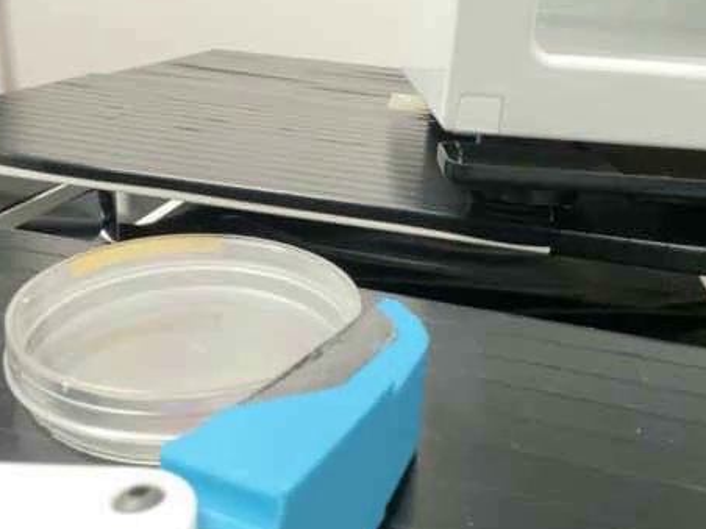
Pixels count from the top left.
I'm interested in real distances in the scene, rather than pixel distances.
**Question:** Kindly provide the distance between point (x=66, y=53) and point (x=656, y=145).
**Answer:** Estimated: 96.4 centimetres.

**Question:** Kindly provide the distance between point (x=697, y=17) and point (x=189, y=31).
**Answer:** Estimated: 69.4 centimetres.

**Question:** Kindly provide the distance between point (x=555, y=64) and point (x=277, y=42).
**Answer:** Estimated: 72.9 centimetres.

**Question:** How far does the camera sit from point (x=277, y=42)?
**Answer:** 97.0 centimetres.

